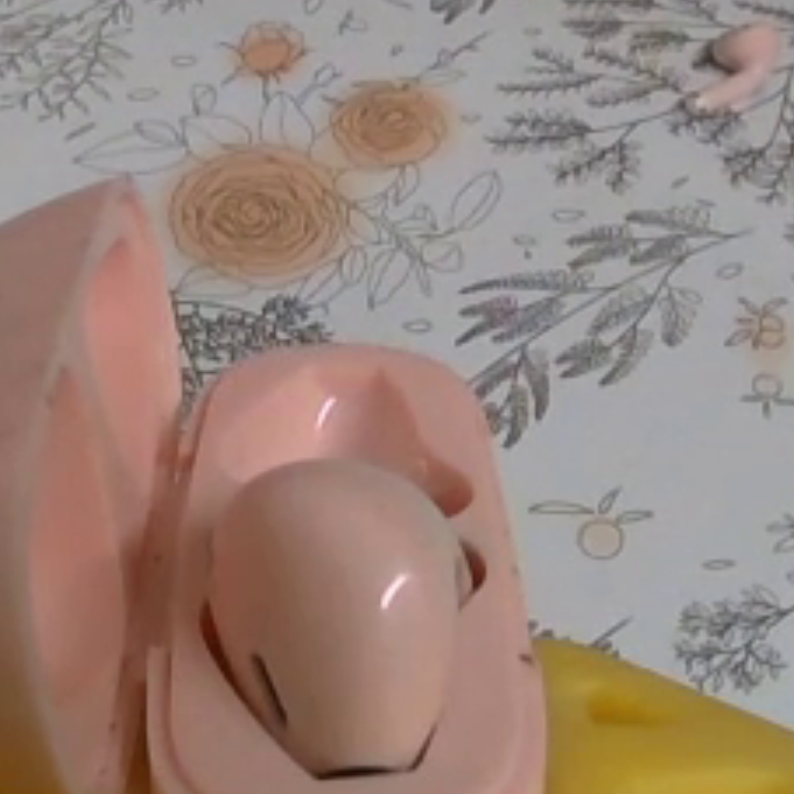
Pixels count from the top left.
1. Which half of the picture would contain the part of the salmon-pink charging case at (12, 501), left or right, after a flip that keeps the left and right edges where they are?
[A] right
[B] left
B
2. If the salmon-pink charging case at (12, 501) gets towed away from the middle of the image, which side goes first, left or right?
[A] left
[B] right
A
